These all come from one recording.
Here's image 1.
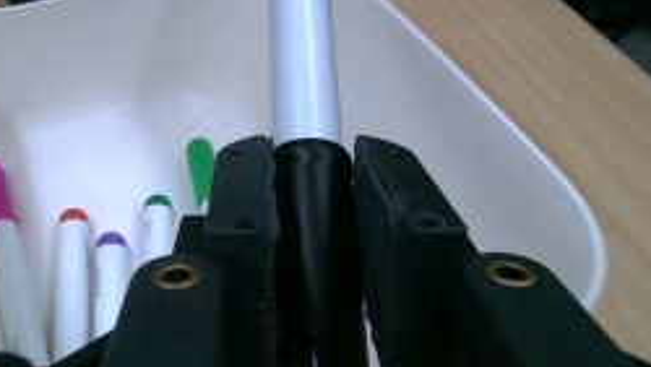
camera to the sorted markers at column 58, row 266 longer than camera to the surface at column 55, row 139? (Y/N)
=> N
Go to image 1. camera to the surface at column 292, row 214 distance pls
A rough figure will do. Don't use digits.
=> nine centimetres
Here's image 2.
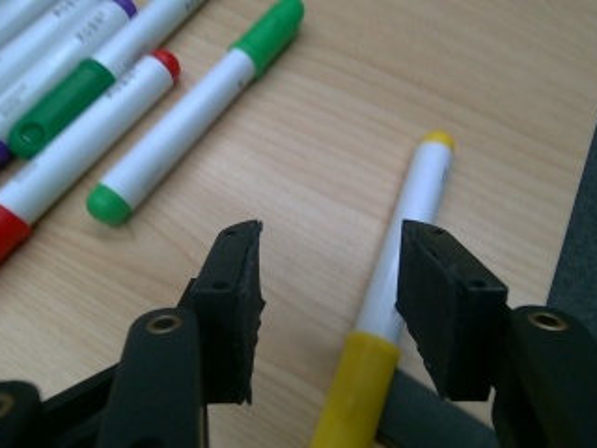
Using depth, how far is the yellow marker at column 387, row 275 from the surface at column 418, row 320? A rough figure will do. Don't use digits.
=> six centimetres
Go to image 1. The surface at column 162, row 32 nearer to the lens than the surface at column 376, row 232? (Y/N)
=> N
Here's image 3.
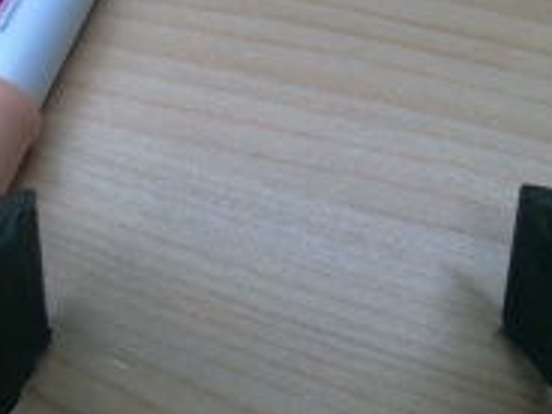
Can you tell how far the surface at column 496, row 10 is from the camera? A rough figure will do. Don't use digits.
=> fourteen centimetres
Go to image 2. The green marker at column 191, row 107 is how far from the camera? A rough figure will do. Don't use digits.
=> sixteen centimetres
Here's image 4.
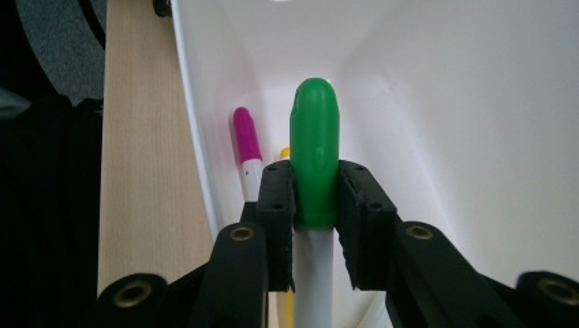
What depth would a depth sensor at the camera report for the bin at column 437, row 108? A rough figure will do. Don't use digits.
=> twenty-four centimetres
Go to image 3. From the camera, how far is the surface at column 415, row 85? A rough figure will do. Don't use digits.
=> thirteen centimetres
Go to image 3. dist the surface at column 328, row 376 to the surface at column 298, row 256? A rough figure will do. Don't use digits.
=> two centimetres
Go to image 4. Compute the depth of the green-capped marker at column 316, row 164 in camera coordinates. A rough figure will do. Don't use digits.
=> ten centimetres
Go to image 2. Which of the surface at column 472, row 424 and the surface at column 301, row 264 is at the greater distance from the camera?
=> the surface at column 301, row 264
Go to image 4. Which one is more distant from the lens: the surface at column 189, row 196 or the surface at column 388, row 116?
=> the surface at column 388, row 116
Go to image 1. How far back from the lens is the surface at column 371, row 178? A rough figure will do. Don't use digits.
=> nine centimetres
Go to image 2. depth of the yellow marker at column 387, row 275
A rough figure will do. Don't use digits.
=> fourteen centimetres
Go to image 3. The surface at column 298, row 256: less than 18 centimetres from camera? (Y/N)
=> Y
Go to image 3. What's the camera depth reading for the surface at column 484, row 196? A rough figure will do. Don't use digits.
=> twelve centimetres
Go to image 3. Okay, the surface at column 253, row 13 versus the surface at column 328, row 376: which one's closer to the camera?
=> the surface at column 328, row 376
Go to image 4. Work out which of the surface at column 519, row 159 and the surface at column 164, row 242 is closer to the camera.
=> the surface at column 519, row 159
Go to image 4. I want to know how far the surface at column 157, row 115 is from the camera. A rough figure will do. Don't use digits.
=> twenty-four centimetres
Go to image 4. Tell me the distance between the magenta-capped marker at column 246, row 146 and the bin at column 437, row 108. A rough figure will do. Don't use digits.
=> fifteen centimetres
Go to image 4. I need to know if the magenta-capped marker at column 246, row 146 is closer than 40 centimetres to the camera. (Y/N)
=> Y
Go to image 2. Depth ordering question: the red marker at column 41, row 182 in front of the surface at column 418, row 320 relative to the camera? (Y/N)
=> N
